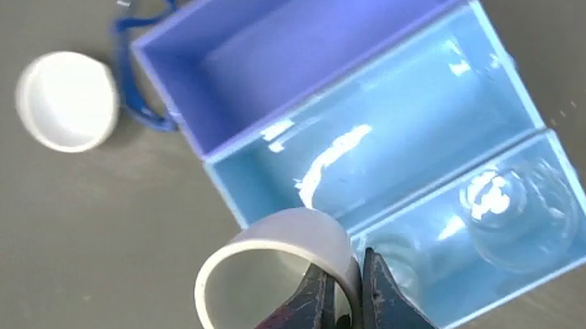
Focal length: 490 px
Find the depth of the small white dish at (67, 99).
Somewhere near 32.8cm.
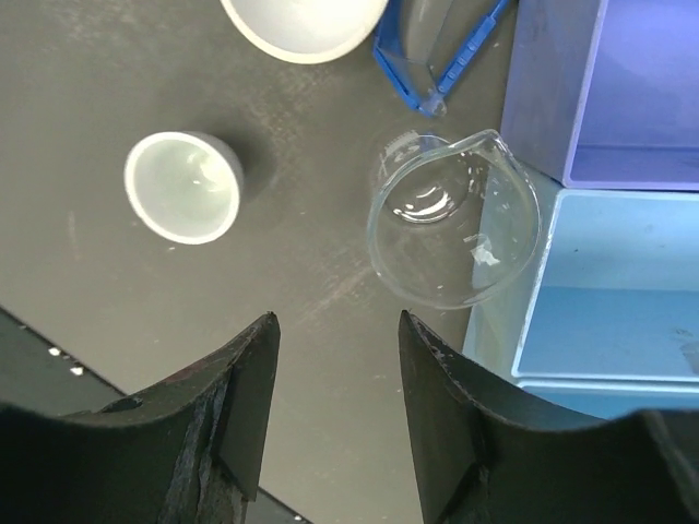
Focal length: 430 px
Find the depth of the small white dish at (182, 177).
Somewhere near 19.0cm.
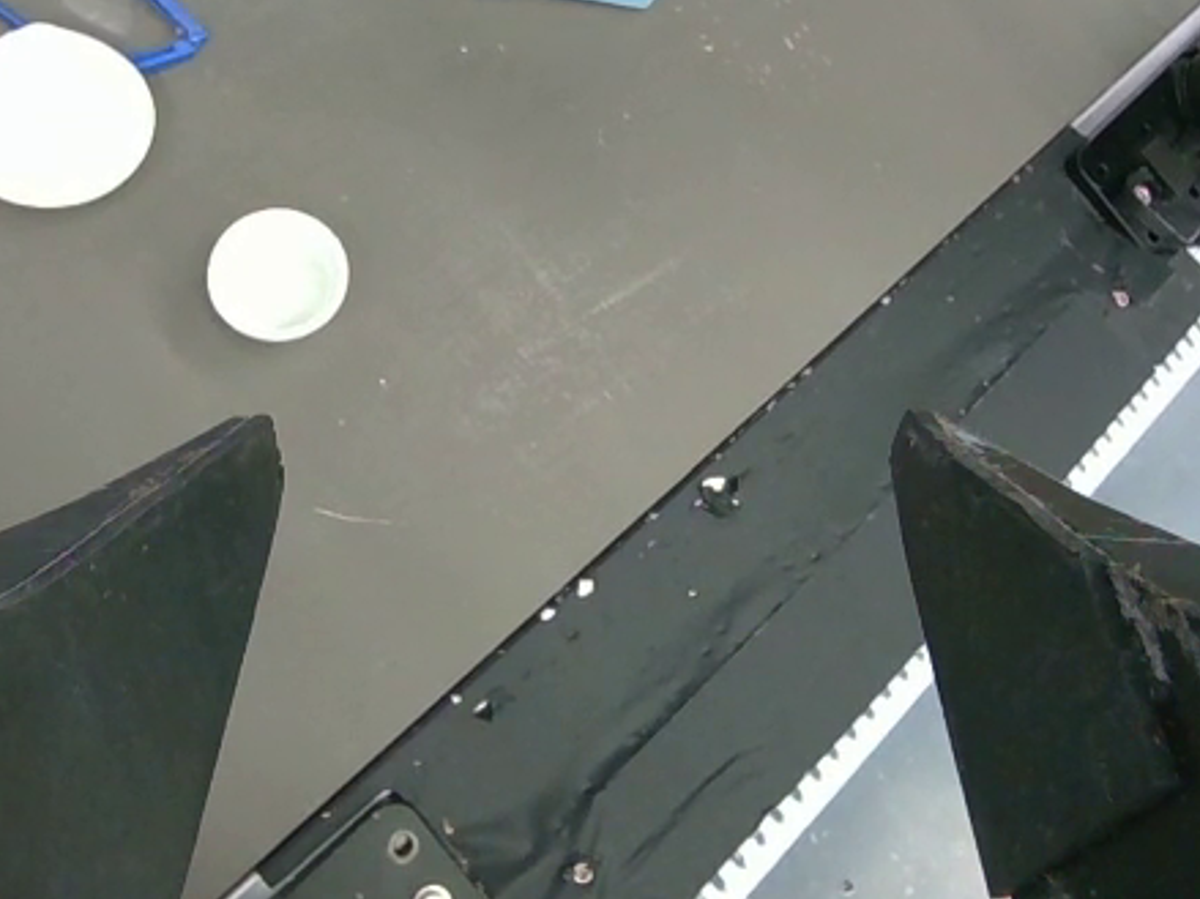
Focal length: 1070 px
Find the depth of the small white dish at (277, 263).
Somewhere near 36.6cm.
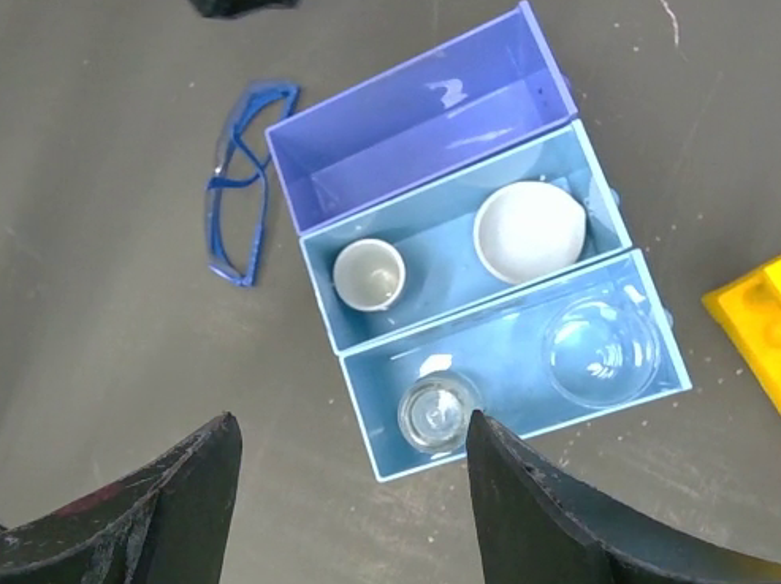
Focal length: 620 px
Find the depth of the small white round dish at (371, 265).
Somewhere near 38.6cm.
